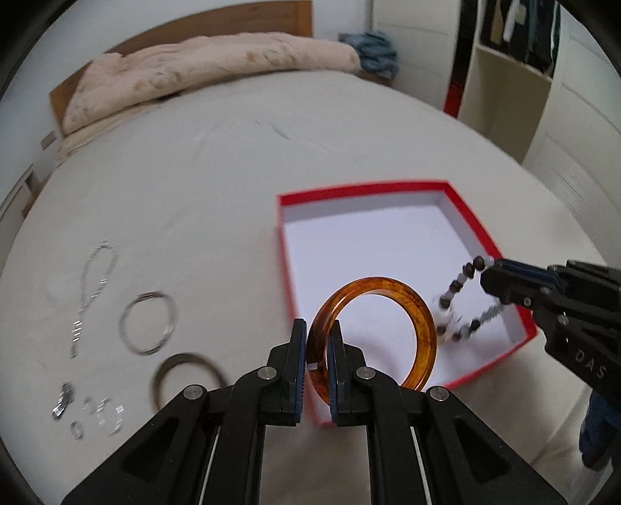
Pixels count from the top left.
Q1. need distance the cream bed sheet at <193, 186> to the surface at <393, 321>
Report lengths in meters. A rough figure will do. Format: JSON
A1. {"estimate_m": 0.32}

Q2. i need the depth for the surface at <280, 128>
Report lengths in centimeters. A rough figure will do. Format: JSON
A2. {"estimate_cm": 42}

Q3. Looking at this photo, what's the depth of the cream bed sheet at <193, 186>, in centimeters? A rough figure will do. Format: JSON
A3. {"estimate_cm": 31}

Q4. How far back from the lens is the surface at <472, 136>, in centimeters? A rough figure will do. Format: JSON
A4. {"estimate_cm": 47}

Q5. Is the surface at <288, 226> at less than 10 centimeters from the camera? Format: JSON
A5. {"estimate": false}

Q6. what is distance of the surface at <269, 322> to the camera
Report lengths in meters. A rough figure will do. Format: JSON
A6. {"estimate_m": 0.19}

